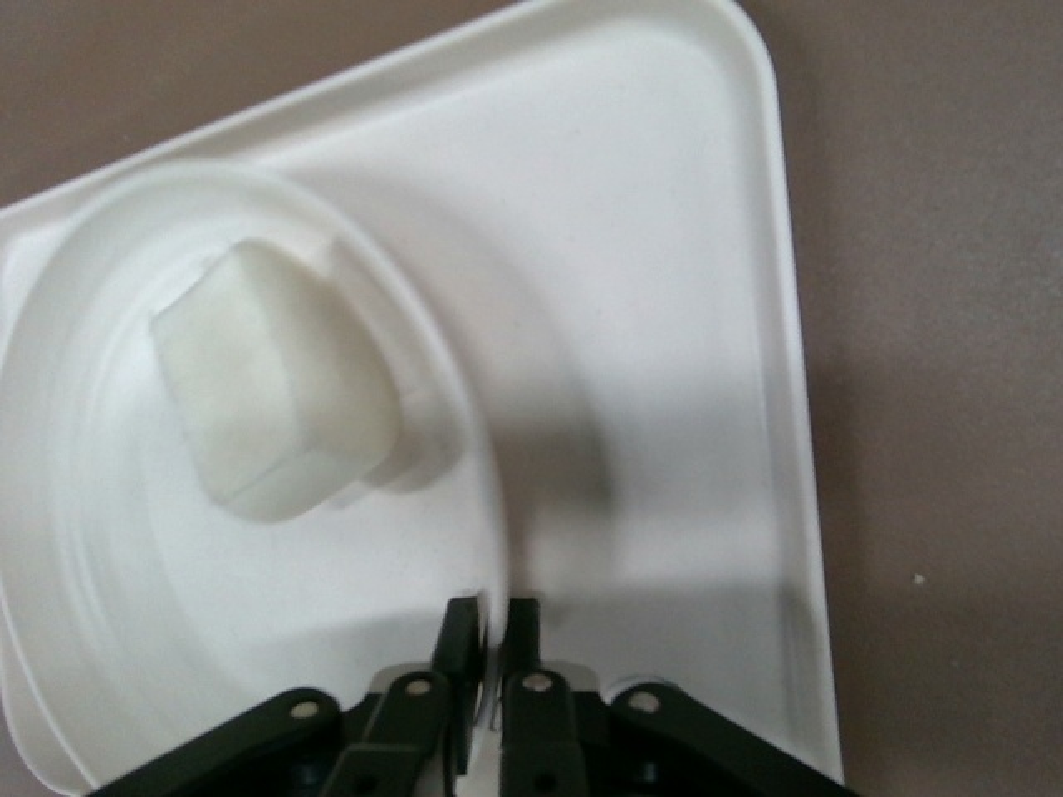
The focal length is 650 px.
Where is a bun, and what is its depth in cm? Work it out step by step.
Pixel: (273, 400)
Opposite edges: (205, 274), (336, 492)
Apparent size = √((336 − 205)² + (492 − 274)²) = 254 px
Physical size ≈ 6.4 cm
Depth = focal length × physical size ÷ apparent size = 650 × 6.4 ÷ 254 = 16.4 cm
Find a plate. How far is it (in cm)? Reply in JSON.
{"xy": [102, 548], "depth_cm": 22.7}
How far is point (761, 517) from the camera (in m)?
0.14
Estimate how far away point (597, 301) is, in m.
0.15
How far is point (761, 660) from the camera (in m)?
0.14
